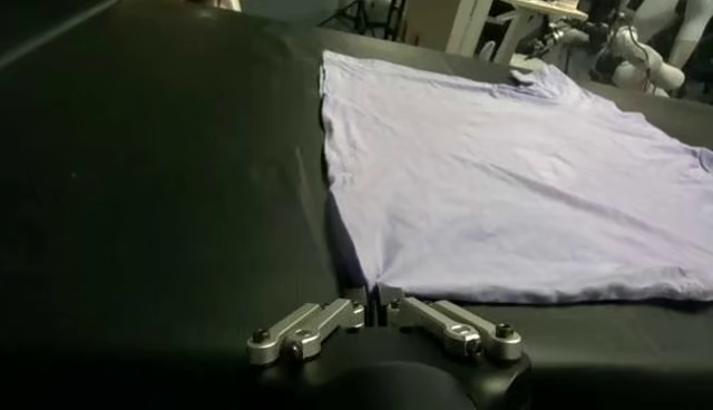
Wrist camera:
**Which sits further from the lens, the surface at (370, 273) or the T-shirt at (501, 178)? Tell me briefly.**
The T-shirt at (501, 178) is deeper.

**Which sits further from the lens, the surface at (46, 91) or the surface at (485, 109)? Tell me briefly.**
The surface at (485, 109) is deeper.

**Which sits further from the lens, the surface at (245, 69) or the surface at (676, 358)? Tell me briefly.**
The surface at (245, 69) is deeper.

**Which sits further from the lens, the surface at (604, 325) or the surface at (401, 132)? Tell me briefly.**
The surface at (401, 132) is deeper.

